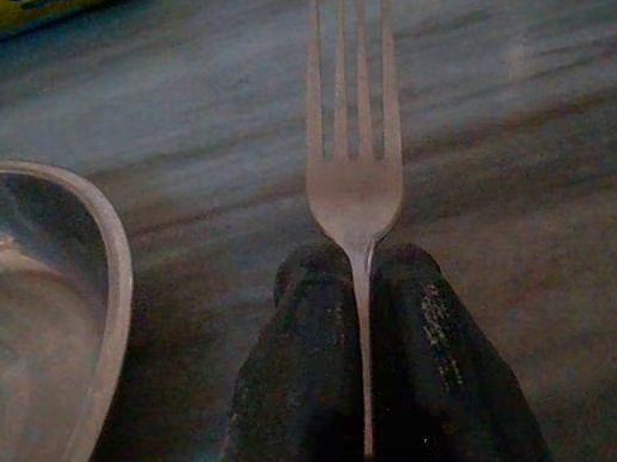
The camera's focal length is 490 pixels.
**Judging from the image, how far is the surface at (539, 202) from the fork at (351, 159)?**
4.9 centimeters.

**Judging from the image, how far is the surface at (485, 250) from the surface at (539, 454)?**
6.7 centimeters.

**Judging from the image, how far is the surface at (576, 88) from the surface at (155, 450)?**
15.3 centimeters.

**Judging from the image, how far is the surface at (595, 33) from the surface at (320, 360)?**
16.1 centimeters.

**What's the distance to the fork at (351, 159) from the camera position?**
13.0 centimeters.

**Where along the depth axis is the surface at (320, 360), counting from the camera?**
6.3 centimeters.

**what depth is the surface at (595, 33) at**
16.4 centimeters.

